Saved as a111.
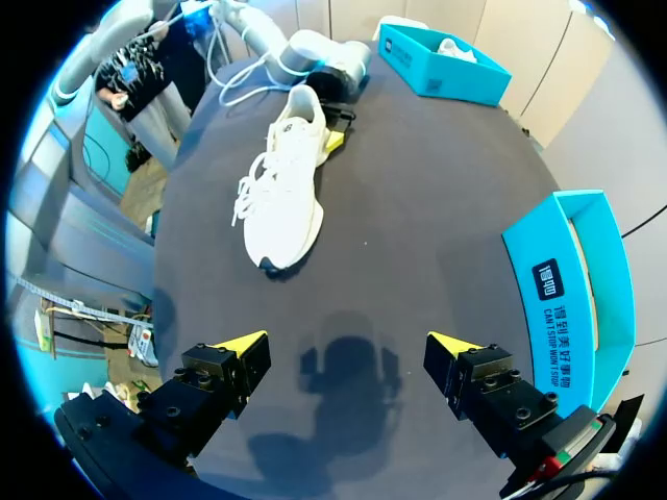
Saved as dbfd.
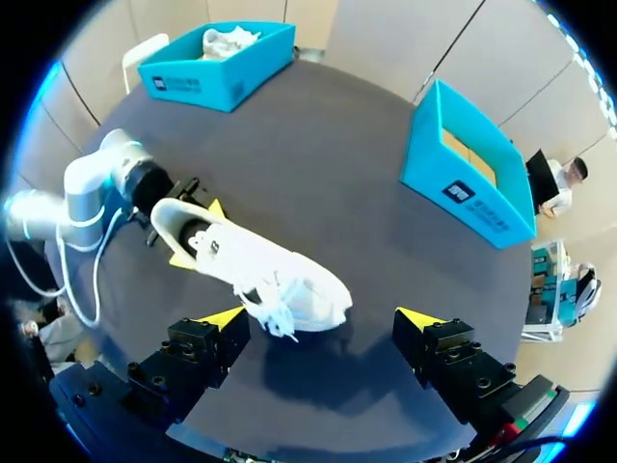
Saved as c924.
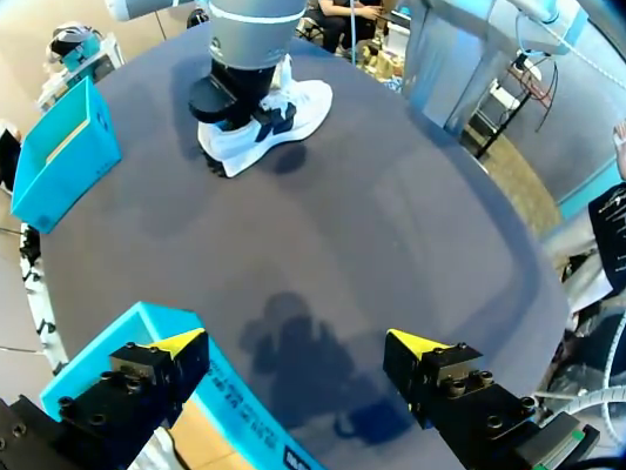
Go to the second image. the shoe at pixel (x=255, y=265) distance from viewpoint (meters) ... 0.217
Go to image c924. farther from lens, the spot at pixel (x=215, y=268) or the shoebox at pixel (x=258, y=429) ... spot at pixel (x=215, y=268)
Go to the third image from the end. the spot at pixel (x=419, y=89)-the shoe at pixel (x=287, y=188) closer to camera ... shoe at pixel (x=287, y=188)
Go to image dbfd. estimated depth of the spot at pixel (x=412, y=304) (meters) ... 0.331
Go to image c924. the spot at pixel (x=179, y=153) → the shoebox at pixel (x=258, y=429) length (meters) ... 0.502
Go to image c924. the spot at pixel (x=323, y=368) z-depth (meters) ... 0.318
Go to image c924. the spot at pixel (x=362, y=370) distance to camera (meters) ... 0.319
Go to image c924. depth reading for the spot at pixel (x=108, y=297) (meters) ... 0.325
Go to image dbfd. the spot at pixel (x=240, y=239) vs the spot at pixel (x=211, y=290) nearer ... spot at pixel (x=240, y=239)
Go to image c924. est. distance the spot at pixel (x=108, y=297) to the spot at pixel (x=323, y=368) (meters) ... 0.392
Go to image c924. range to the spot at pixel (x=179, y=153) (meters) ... 0.439
